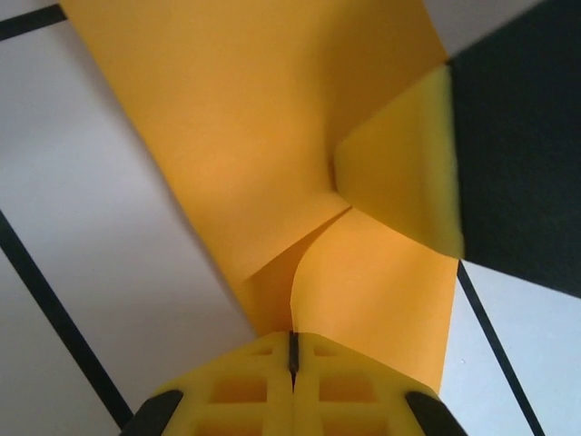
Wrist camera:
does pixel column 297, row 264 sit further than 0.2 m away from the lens no
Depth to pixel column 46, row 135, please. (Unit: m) approximately 0.080 m
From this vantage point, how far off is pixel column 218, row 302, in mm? approximately 91 mm
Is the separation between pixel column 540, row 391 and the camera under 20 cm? yes
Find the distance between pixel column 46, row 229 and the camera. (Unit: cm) approximately 8.0 cm
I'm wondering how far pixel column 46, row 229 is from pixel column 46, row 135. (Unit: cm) approximately 2.1 cm
